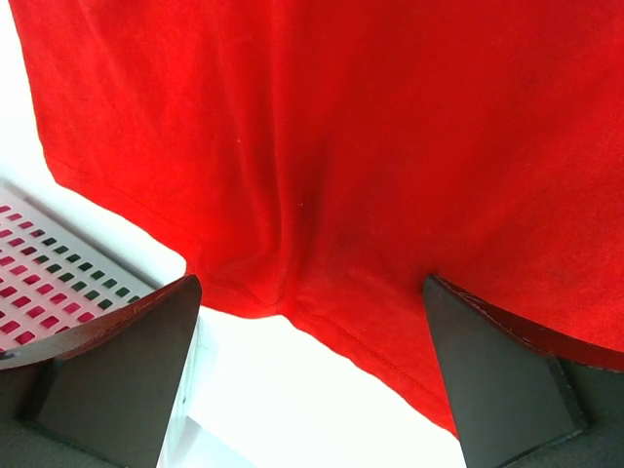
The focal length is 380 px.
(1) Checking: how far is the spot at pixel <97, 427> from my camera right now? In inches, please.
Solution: 3.2 in, roughly.
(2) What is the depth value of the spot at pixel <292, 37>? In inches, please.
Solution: 4.3 in from the camera.
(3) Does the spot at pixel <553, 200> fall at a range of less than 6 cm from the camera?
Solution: no
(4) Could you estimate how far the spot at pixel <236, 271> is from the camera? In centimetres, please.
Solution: Looks like 18.3 cm.
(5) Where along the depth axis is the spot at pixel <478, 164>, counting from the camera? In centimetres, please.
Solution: The spot at pixel <478, 164> sits about 10.8 cm away.
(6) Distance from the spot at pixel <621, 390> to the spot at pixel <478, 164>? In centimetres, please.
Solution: I get 7.0 cm.
